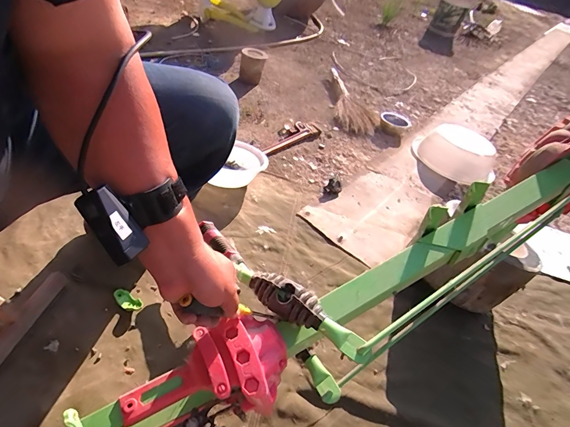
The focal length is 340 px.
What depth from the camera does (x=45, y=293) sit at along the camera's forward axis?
24.21 inches

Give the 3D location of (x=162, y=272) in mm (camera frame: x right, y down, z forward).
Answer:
(-134, 65, 362)

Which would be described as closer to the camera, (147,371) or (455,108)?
(147,371)

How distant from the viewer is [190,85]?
0.47 metres

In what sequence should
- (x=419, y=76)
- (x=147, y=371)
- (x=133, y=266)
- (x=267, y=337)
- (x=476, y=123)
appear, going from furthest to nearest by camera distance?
(x=419, y=76) > (x=476, y=123) > (x=133, y=266) > (x=147, y=371) > (x=267, y=337)

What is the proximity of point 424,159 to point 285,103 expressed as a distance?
0.68 metres

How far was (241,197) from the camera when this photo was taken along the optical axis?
1.08 metres

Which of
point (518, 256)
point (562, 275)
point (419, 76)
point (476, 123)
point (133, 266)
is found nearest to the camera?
point (133, 266)

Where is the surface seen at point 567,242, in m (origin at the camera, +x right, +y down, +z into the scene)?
(0.901, 0.093, 1.198)

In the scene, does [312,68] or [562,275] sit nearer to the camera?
[562,275]

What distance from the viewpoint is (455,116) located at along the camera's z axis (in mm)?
1987

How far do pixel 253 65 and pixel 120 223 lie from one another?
175.1cm

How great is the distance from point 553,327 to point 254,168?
2.933 feet

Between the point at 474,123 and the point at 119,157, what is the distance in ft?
6.57

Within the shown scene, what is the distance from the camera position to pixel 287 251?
94.0cm

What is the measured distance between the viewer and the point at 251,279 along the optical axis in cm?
54.8

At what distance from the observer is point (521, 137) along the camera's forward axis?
1799mm

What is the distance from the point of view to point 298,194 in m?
1.17

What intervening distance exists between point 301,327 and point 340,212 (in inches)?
25.79

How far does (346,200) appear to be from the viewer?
3.906 ft

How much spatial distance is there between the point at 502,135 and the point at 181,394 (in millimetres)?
1883

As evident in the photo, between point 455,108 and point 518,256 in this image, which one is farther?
point 455,108

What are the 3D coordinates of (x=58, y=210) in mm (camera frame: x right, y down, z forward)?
(-581, -7, 823)
